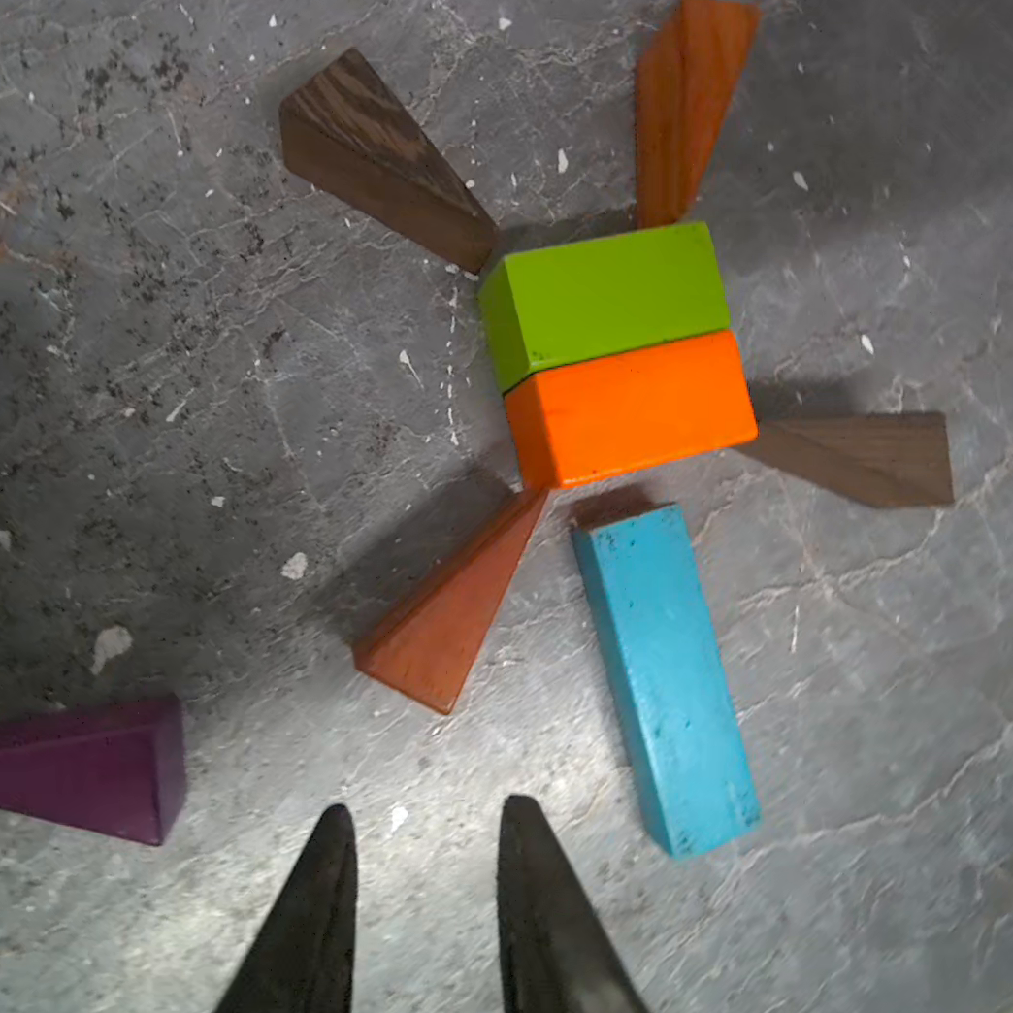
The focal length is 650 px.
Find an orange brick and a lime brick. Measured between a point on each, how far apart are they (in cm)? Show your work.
Orange brick: at (620, 414), depth ≈ 17.3 cm
Lime brick: at (601, 297), depth ≈ 17.4 cm
Difference in the image plane ≈ 3.0 cm
Depth difference = 17.4 − 17.3 = 0.1 cm
Total distance = √(difference in the image plane² + depth difference²) = √(3.0² + 0.1²) = 3.0 cm
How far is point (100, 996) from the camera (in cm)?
16.7
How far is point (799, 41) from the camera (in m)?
0.226
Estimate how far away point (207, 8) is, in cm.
19.2
